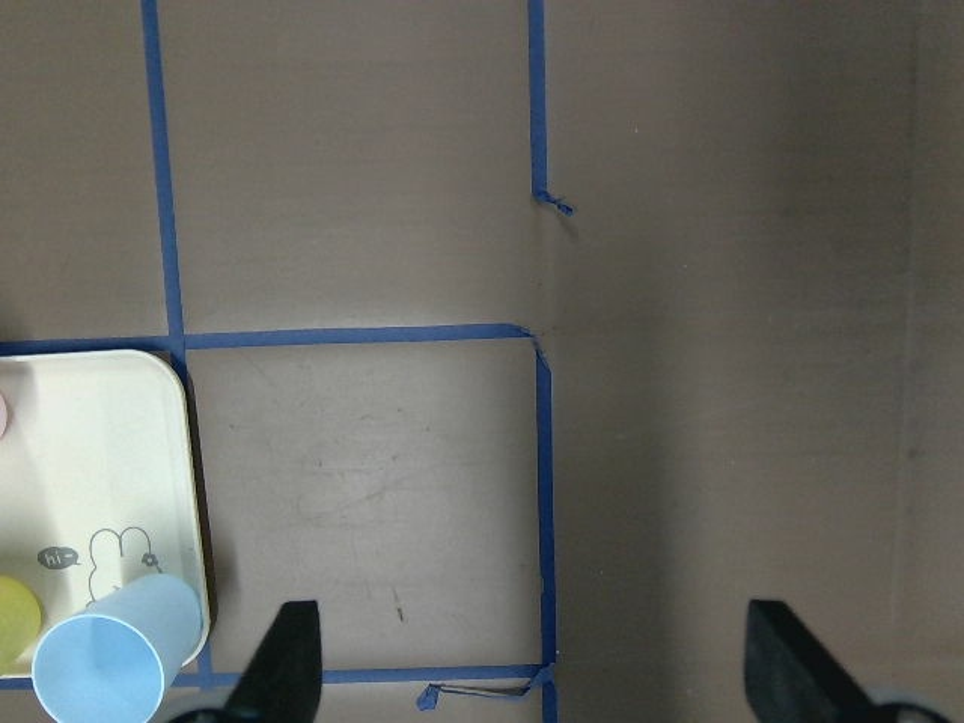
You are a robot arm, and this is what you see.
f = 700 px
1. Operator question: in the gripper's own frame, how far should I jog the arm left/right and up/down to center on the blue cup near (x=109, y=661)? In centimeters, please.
left: 26.0 cm / down: 16.9 cm
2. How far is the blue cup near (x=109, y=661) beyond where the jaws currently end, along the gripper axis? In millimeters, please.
274 mm
